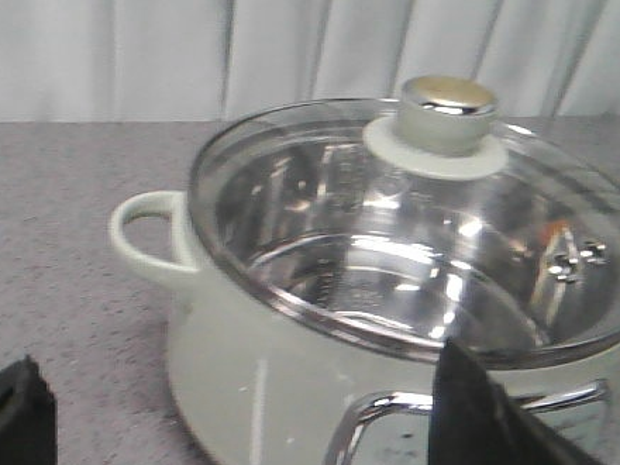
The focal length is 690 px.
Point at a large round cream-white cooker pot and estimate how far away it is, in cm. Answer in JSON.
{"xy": [275, 419], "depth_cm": 30.1}
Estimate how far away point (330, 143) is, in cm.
41.3
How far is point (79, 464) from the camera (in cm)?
36.7
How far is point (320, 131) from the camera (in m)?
0.41
